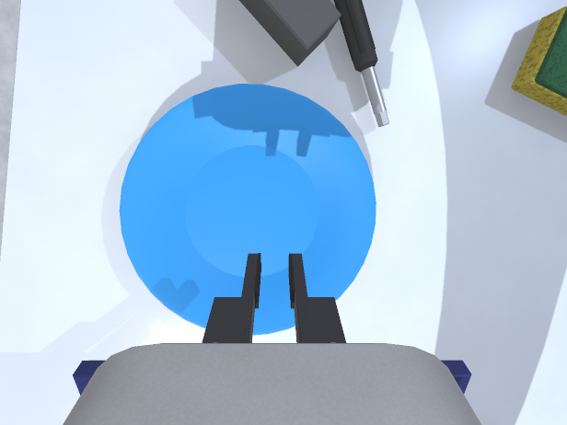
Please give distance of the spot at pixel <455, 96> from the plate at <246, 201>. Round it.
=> approximately 18 centimeters
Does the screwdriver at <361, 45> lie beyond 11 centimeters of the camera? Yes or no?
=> yes
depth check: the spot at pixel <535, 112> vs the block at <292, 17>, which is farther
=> the spot at pixel <535, 112>
